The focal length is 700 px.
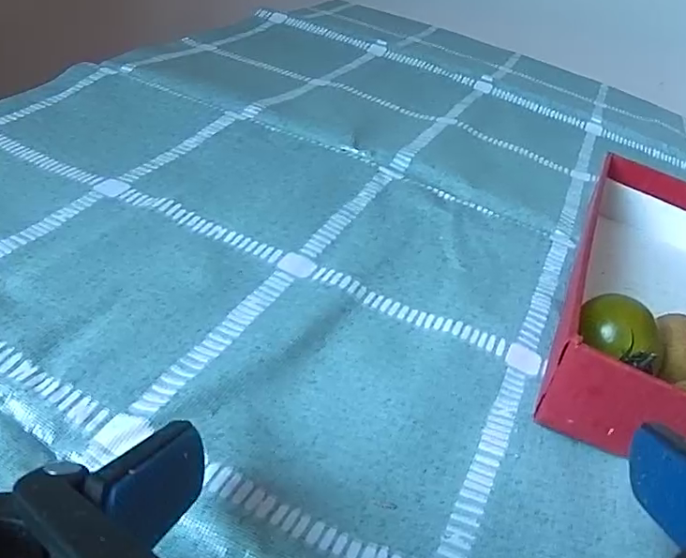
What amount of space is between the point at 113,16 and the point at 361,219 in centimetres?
73.4

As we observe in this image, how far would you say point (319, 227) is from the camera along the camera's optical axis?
0.958ft

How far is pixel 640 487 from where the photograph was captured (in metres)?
0.130

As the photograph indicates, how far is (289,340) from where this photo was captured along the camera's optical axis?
8.91 inches

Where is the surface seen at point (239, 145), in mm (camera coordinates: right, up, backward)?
(-52, 65, -341)

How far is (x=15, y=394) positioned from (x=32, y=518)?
107 mm

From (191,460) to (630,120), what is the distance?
0.540 metres

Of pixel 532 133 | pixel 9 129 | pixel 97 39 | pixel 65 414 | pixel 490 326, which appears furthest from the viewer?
pixel 97 39

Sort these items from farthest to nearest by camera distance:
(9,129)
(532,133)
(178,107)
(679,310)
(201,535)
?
(532,133) > (178,107) > (9,129) > (679,310) > (201,535)

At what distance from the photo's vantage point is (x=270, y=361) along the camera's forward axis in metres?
0.216

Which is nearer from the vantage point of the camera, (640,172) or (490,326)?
(490,326)

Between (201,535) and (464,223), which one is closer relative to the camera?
(201,535)

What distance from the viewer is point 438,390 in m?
0.222

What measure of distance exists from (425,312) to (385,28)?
1.485 ft

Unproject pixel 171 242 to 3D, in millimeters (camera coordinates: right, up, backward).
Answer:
(-65, 14, -261)

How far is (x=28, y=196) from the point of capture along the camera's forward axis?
0.269 meters

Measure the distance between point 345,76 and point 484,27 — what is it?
0.422 meters

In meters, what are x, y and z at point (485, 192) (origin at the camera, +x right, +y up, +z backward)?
(0.073, 0.045, -0.354)

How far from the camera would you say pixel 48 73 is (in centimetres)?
92.3

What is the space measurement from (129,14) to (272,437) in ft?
2.735

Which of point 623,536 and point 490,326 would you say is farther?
point 490,326

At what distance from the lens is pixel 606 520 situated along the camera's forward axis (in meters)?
0.186

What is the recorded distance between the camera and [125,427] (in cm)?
18.2
